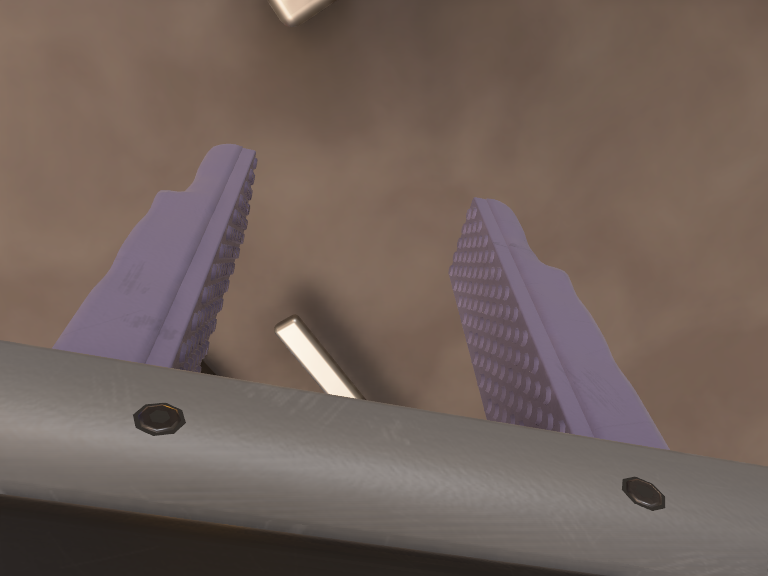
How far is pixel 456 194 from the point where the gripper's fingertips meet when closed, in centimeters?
5.9

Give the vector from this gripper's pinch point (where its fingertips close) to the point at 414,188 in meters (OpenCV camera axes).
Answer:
(0.017, -0.014, 0.047)

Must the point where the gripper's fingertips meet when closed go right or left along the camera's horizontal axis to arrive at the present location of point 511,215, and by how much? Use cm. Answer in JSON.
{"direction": "right", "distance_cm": 3.9}

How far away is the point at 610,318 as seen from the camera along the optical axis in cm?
26.0

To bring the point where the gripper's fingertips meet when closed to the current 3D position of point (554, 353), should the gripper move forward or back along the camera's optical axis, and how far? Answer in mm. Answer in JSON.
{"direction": "back", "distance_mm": 65}

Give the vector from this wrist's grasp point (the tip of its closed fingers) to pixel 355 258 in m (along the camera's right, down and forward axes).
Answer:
(-0.003, 0.009, 0.059)

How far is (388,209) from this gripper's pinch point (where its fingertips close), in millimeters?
52

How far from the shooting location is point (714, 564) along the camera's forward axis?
68 mm

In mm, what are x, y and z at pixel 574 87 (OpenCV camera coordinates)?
(59, -62, 218)

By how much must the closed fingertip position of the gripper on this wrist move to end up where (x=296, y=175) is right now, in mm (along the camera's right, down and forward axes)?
(-21, -17, 43)

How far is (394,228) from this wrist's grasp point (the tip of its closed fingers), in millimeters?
55

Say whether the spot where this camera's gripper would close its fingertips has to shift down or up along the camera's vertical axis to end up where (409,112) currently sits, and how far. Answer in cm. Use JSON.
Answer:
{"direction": "up", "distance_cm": 3.6}

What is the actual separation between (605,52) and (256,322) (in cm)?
14.7

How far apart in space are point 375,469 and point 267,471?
0.41 inches

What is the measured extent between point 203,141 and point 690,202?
16.3 centimetres

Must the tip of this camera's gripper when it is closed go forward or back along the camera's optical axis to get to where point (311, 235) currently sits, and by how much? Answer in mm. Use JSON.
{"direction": "forward", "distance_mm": 54}

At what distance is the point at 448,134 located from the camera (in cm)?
22.3

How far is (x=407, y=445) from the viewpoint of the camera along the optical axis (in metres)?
0.072

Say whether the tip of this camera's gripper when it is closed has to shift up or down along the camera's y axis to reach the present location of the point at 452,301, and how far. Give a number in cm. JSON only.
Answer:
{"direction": "down", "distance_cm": 2.4}

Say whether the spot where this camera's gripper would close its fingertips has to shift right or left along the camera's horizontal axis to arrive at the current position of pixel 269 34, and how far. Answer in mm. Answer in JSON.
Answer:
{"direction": "left", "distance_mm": 27}
